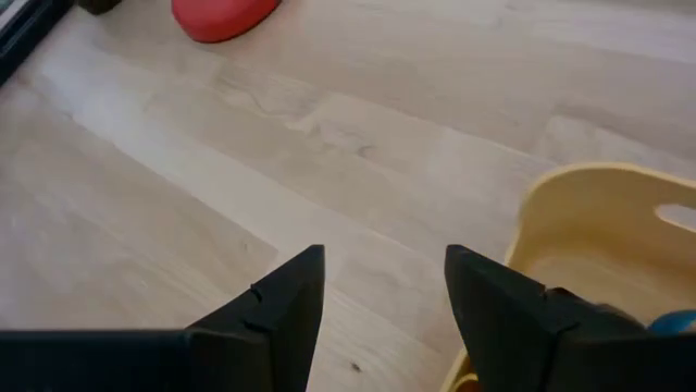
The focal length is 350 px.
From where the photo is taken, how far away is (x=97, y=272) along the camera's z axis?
0.31 metres

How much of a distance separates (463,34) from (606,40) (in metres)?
0.10

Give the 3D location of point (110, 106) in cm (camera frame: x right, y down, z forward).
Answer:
(-27.4, -10.4, 39.8)

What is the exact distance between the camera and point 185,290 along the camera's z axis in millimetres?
271

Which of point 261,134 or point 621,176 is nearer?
point 621,176

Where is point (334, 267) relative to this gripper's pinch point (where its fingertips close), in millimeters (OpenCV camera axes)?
(-21, 29, 131)

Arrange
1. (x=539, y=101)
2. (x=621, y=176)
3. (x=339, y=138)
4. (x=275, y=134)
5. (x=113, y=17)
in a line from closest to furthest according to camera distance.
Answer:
(x=621, y=176), (x=539, y=101), (x=339, y=138), (x=275, y=134), (x=113, y=17)

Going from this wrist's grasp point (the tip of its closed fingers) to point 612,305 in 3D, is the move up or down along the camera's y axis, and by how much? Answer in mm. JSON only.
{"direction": "down", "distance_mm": 37}

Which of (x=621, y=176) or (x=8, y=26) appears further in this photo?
(x=8, y=26)

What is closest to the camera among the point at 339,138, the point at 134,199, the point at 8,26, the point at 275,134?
the point at 339,138

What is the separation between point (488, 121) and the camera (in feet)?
0.80

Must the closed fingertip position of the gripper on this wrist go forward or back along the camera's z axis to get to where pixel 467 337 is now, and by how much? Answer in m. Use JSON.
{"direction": "back", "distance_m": 0.019}

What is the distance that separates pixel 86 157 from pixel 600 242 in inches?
18.22

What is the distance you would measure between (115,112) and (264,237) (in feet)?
0.87

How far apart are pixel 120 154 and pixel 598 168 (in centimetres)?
40.4

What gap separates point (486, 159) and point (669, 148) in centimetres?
10.0

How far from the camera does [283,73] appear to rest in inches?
12.95

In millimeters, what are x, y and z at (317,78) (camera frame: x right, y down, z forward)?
(-29, -105, 312)

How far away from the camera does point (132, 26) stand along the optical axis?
0.45m

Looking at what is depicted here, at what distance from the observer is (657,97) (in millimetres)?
215

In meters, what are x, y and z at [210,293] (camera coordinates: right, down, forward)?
(-0.104, 0.072, 0.263)

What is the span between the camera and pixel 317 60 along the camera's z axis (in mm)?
321

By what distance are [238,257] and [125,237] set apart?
125mm

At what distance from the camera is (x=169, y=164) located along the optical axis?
1.085ft

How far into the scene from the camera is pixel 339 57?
31.4cm

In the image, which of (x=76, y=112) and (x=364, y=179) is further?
(x=76, y=112)

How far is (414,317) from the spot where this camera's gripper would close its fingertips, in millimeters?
119
